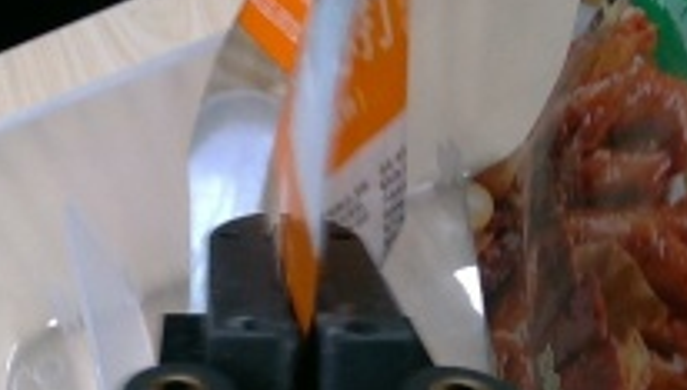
* **the point at (x=151, y=278) distance from viewpoint:** 26.0 cm
* **camera depth of the point at (x=588, y=128):** 20.1 cm
* **the point at (x=681, y=101) camera depth:** 16.7 cm
* **depth of the point at (x=441, y=381):** 7.3 cm
* **sensor-to-point at (x=38, y=18) distance:** 85.9 cm
